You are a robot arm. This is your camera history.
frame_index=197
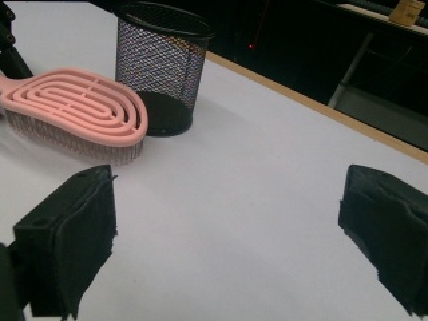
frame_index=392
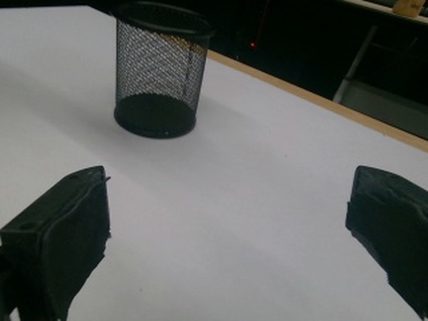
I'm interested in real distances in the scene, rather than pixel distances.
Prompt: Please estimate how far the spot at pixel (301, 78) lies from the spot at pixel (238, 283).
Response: Best guess: 174.2 centimeters.

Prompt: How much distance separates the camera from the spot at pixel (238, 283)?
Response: That's 17.1 centimeters.

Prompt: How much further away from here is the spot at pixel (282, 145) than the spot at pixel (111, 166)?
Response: The spot at pixel (282, 145) is 8.0 centimeters farther back.

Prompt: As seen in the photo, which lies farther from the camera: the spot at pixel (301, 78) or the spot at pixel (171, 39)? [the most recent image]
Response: The spot at pixel (301, 78) sits farther back.

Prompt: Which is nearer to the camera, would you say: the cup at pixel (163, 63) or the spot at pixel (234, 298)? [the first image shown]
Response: The spot at pixel (234, 298), by the look of it.

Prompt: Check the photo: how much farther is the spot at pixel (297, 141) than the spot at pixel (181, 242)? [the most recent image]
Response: It's 13.5 centimeters farther away.

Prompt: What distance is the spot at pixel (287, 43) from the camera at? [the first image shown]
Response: Approximately 175.6 centimeters.

